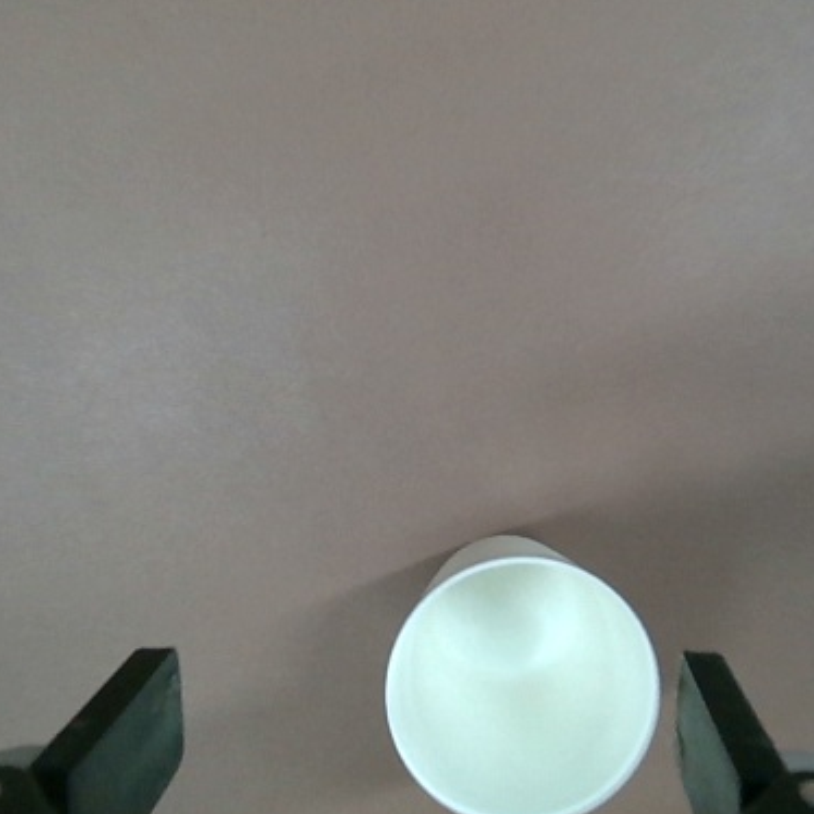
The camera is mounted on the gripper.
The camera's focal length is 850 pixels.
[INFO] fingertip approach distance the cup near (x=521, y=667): 147 millimetres
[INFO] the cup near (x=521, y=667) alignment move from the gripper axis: 25 millimetres right, 60 millimetres down
